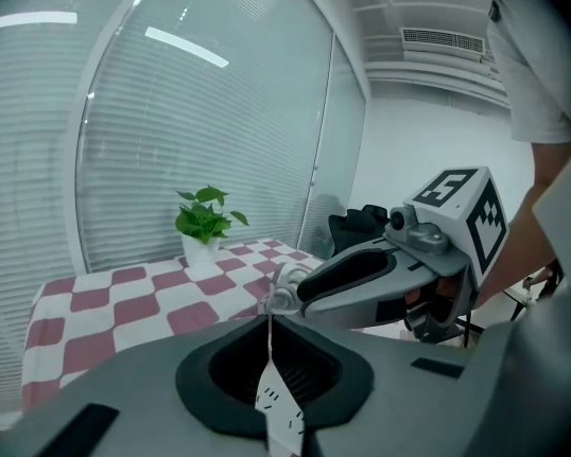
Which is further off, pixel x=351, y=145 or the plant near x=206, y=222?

pixel x=351, y=145

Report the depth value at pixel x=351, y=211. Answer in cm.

Roughly 125.3 centimeters.

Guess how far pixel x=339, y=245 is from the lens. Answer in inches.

Estimated at 46.2 inches.

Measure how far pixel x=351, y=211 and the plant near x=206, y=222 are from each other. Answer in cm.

The distance is about 115.0 centimeters.

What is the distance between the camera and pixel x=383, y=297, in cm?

9.7 centimeters from the camera.

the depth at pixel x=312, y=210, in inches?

46.0 inches from the camera.

